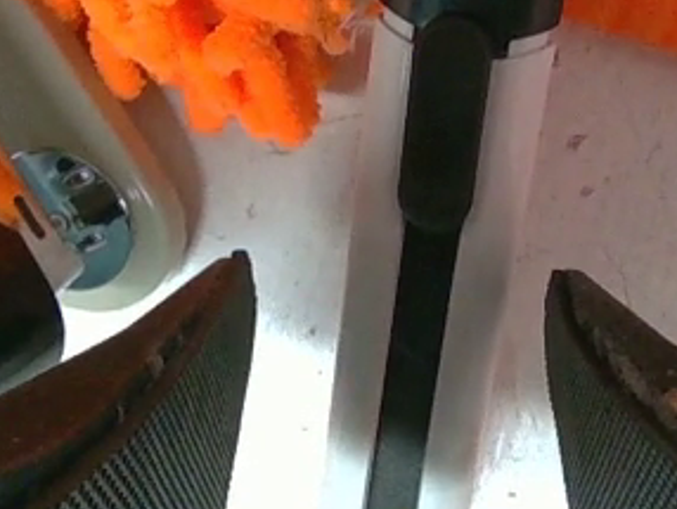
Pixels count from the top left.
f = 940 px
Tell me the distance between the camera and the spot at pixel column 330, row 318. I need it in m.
0.183
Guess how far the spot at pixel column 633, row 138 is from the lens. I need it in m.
0.168
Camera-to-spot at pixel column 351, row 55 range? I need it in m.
0.172
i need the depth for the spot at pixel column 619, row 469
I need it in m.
0.096
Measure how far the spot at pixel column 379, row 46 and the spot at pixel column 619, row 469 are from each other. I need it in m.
0.071
